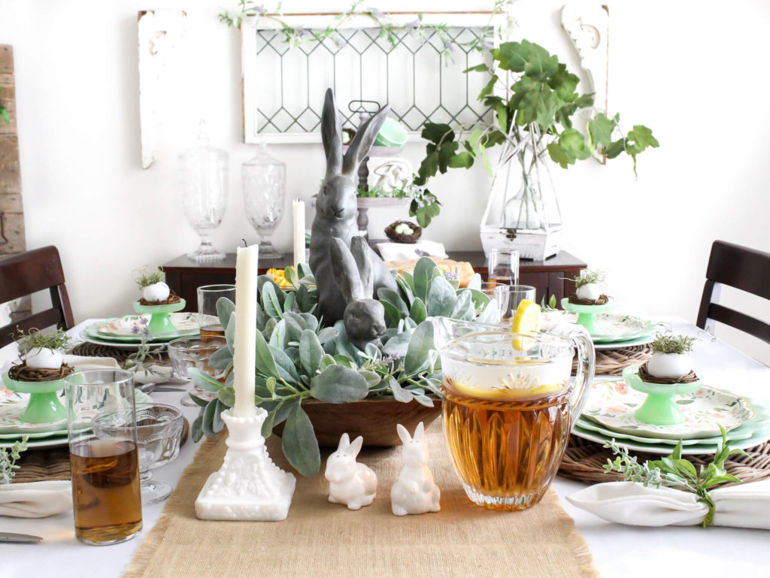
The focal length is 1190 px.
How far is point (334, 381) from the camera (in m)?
1.303
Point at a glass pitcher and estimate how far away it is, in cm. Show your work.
Position in the image: (510, 407)
Opposite edges: (503, 509), (515, 334)
Span in the image = √((515 − 503)² + (509 − 334)²) = 175 px
Actual span ≈ 19.0 cm
Depth = focal length × actual span / span in the image = 1190 × 19.0 / 175 = 129.2 cm
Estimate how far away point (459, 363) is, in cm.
128.2
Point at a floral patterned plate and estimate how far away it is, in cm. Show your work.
Position in the image: (692, 406)
Opposite edges: (584, 407), (754, 415)
Span in the image = √((754 − 584)² + (415 − 407)²) = 170 px
Actual span ≈ 21.9 cm
Depth = focal length × actual span / span in the image = 1190 × 21.9 / 170 = 153.3 cm
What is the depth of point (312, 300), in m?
1.580
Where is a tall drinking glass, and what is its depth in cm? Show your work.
Position in the image: (103, 457)
Opposite edges: (97, 370), (109, 543)
Span in the image = √((109 − 97)² + (543 − 370)²) = 173 px
Actual span ≈ 17.9 cm
Depth = focal length × actual span / span in the image = 1190 × 17.9 / 173 = 123.1 cm
